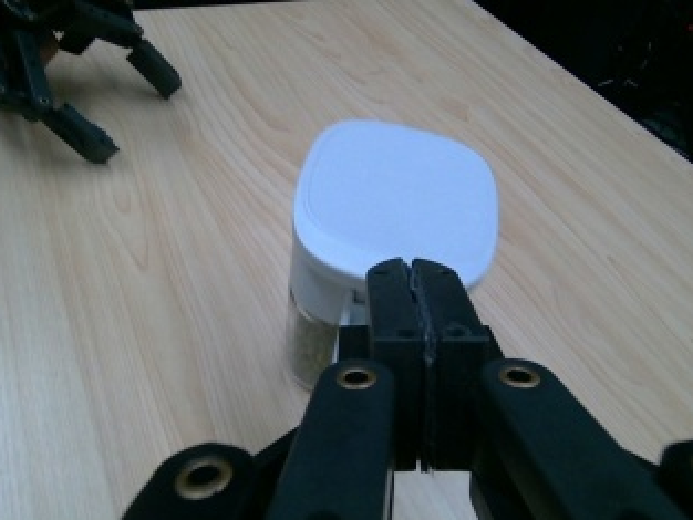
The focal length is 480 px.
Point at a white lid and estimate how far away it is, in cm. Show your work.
Pixel: (375, 204)
Edges: (296, 218), (497, 229)
Span in the image = √((497 - 296)² + (229 - 218)²) = 201 px
True span ≈ 6.9 cm
Depth = focal length × true span / span in the image = 480 × 6.9 / 201 = 16.5 cm
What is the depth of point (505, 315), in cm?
29.9
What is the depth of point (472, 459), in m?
0.078
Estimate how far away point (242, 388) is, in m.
0.241
